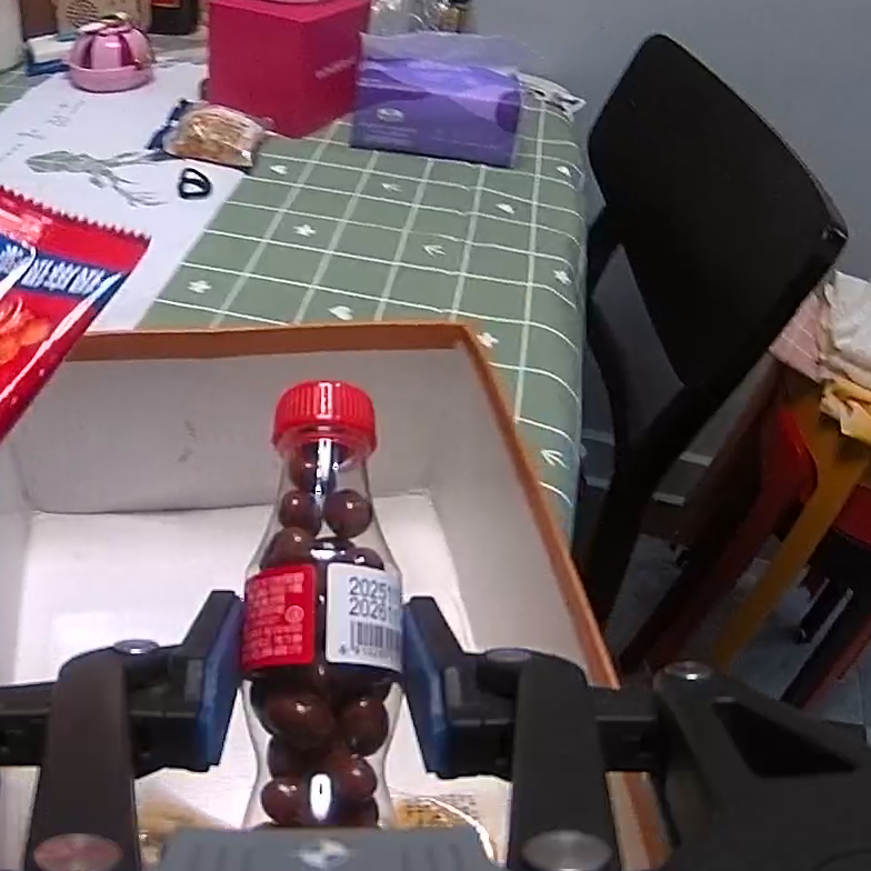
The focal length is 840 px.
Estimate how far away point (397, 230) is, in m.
0.623
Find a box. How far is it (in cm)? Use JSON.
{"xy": [279, 62], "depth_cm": 69.4}
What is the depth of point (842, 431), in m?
0.720
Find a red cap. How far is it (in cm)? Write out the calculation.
Location: (316, 408)
Endpoints: (275, 408), (375, 419)
Size in the image = √((375 − 275)² + (419 − 408)²) = 101 px
True size ≈ 1.9 cm
Depth = focal length × true size / size in the image = 840 × 1.9 / 101 = 15.8 cm
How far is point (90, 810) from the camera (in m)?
0.062
